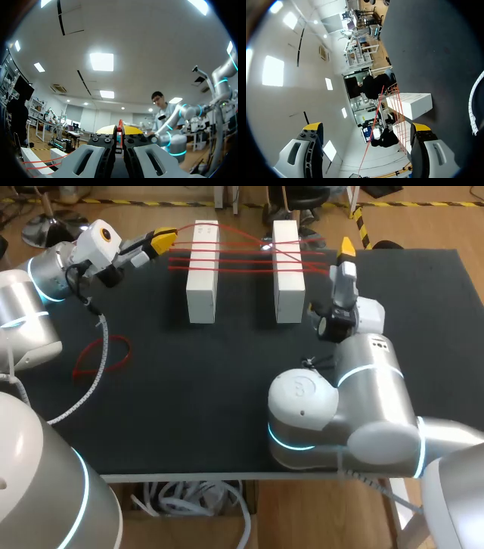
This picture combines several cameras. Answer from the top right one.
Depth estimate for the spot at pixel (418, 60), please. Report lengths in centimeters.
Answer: I'd estimate 24.5 centimeters.
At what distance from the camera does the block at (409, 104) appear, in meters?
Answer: I'd say 0.219 meters.
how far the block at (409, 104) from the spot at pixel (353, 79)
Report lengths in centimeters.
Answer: They're about 211.6 centimeters apart.
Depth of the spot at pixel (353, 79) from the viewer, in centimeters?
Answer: It's roughly 223.4 centimeters from the lens.
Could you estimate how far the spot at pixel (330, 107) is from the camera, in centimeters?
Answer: Close to 315.2 centimeters.
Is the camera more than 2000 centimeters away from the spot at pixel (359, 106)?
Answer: No.
